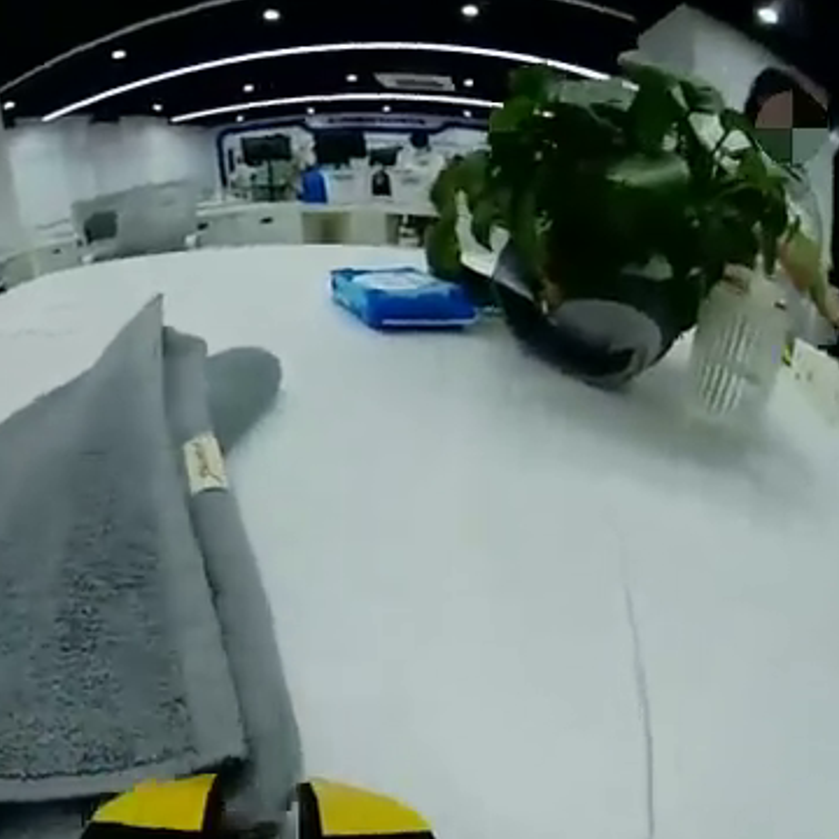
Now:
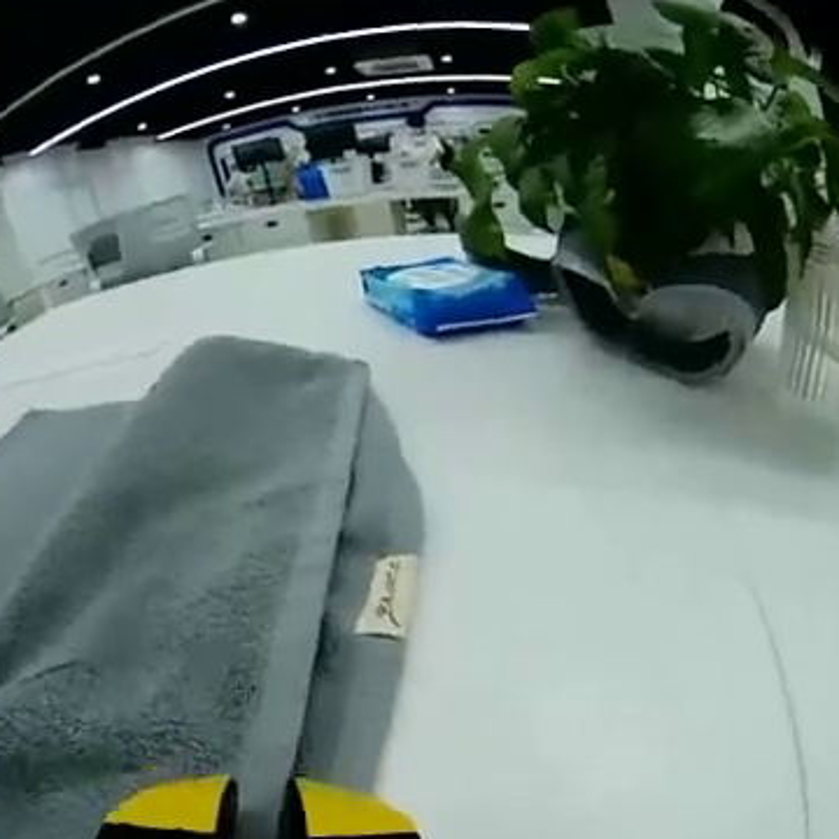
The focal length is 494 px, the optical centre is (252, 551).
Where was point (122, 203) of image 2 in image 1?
[125, 180]
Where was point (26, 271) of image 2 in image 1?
[23, 234]
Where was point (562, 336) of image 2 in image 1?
[495, 341]
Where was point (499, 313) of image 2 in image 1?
[441, 316]
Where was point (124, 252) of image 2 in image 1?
[120, 229]
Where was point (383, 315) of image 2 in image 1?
[342, 309]
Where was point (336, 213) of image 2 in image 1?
[331, 218]
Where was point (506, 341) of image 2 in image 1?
[444, 340]
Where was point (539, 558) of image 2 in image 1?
[419, 477]
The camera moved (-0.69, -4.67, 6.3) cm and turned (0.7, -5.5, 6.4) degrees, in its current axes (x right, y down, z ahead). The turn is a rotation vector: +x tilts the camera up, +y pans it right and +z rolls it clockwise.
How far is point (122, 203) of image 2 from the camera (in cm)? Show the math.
Match in image 1: (125, 180)
Lens distortion: too large to triangulate
Depth: about 483.4 cm
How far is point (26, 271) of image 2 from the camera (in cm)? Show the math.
Match in image 1: (23, 234)
Lens distortion: too large to triangulate
Depth: about 352.0 cm
